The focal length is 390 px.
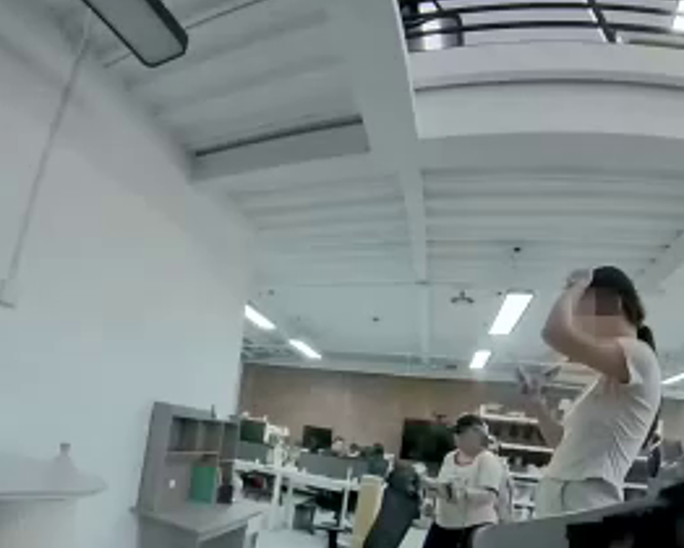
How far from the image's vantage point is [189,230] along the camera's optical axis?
2.239 m

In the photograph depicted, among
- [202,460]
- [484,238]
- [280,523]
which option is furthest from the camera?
[280,523]

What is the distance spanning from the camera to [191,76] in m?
1.774

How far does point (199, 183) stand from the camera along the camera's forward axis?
7.486ft

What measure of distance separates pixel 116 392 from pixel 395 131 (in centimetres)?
174.2

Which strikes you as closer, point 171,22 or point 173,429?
point 171,22

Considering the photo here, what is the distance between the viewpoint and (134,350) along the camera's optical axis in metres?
1.695

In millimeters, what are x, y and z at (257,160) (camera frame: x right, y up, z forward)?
(-438, 637, 2179)

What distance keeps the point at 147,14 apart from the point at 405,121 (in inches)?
43.10

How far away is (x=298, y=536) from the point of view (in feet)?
11.992

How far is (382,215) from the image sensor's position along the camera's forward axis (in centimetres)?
295.7

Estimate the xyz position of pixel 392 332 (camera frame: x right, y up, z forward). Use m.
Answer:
(0.679, -0.753, 5.366)

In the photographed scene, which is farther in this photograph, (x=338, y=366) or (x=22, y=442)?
(x=338, y=366)

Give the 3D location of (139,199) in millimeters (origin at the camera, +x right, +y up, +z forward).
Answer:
(-972, 412, 1814)

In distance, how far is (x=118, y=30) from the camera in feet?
3.617

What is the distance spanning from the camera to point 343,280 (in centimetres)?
405.4

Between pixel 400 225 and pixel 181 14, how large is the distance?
2.041 meters

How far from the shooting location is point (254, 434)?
13.246 feet

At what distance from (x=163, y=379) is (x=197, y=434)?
15.90 inches

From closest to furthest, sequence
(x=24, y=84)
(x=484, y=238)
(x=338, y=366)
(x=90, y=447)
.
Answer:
(x=24, y=84) < (x=90, y=447) < (x=484, y=238) < (x=338, y=366)

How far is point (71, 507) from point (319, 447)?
4197 millimetres

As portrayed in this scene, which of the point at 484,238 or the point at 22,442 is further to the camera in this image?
the point at 484,238

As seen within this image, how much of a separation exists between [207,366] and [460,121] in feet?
6.327
